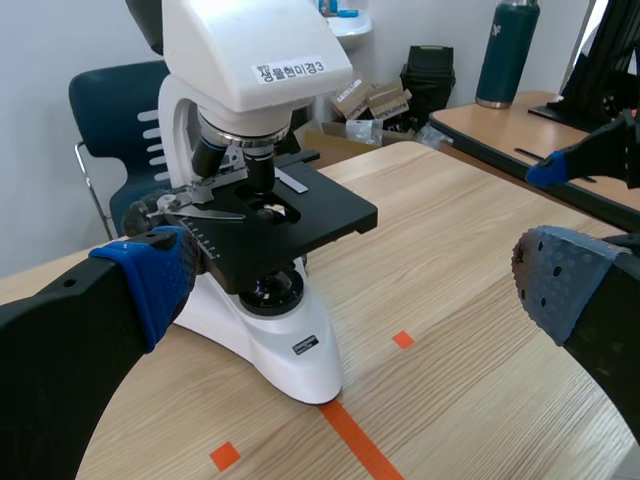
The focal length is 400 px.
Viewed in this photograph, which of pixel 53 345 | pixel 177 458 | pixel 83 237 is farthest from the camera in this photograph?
pixel 83 237

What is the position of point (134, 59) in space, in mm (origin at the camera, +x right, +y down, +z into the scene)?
(-564, -561, 1162)

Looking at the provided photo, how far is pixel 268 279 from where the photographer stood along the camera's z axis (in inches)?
14.98

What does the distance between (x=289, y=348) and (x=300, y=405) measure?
62 mm

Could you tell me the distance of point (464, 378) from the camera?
40.1 centimetres

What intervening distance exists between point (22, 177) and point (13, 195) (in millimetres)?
58

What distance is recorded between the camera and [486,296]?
0.49m

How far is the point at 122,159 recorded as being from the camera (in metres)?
1.21

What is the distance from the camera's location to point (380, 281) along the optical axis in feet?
1.69

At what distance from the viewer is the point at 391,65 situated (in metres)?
2.31

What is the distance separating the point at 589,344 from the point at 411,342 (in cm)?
36.4

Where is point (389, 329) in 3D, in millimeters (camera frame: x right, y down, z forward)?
(76, 95, 452)

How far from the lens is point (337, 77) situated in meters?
0.25

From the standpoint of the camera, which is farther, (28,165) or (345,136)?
(345,136)

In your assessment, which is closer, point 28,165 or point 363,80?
point 28,165

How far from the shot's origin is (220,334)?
401mm

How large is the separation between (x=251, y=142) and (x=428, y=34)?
2.36 metres

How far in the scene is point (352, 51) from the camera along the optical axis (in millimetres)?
2218

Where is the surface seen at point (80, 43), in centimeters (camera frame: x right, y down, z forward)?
(-66.2, -55.7, 106.1)

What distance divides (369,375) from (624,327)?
347mm

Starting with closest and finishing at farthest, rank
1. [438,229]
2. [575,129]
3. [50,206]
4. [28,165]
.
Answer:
[438,229] < [575,129] < [28,165] < [50,206]

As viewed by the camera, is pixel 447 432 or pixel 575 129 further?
pixel 575 129

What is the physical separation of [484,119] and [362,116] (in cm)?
125.0
